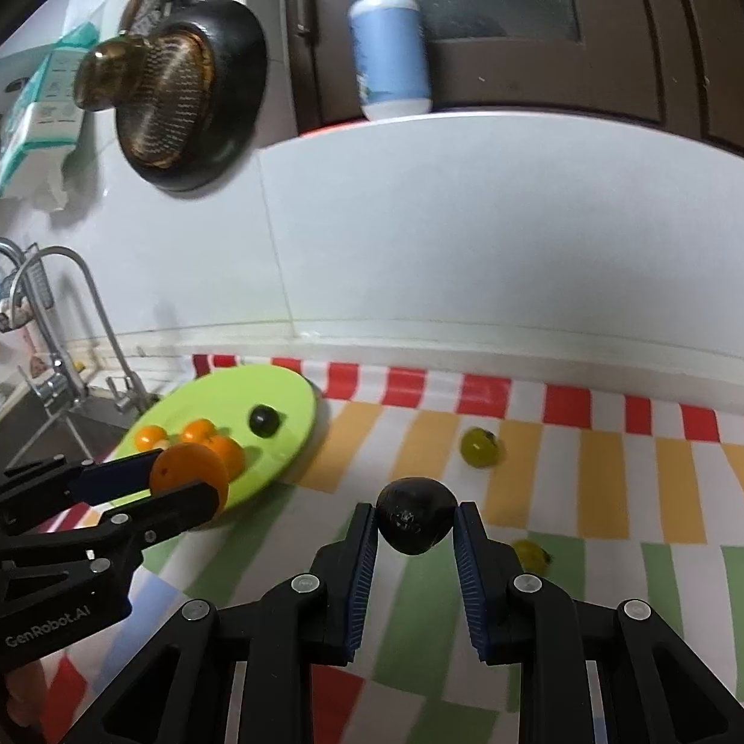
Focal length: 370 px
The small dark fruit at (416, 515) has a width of 2.7 cm.
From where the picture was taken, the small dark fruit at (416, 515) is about 11.5 cm away.
